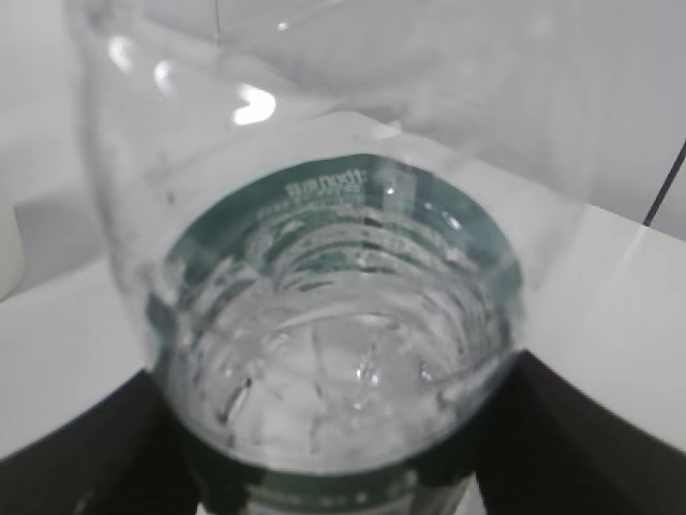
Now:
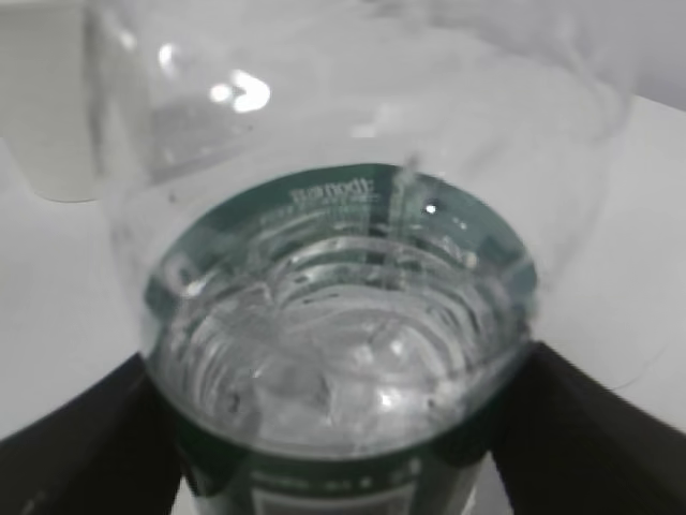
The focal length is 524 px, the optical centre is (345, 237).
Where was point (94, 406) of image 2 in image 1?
on the gripper
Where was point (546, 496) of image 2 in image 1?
on the gripper
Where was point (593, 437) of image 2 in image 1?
on the gripper
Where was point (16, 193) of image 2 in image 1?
out of view
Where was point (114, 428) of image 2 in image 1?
on the gripper
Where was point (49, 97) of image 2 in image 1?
out of view
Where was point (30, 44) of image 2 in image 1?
out of view
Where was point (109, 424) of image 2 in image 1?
on the gripper
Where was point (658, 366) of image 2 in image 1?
hidden
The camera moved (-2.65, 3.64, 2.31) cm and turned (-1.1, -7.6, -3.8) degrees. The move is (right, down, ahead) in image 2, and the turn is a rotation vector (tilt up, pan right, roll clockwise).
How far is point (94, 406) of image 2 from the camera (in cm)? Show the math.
In image 1: it moves with the camera, so can't triangulate
Depth: about 8.1 cm
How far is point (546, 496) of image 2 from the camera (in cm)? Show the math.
In image 1: it moves with the camera, so can't triangulate
Depth: about 8.7 cm
